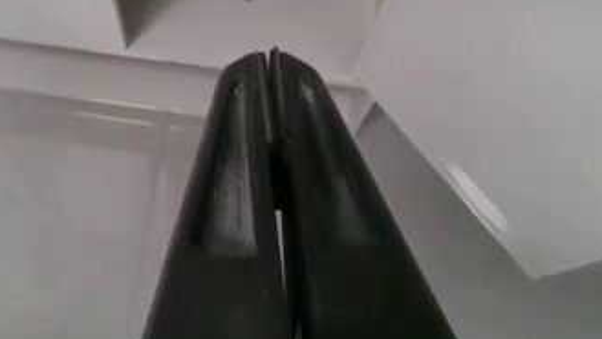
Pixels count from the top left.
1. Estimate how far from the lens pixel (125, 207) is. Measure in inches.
26.8 in
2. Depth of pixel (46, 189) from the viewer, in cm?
67.6 cm
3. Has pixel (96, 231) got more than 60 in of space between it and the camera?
nope
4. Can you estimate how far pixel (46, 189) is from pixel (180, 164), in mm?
159 mm
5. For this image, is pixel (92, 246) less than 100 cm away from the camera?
yep
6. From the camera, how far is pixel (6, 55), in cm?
71.9 cm
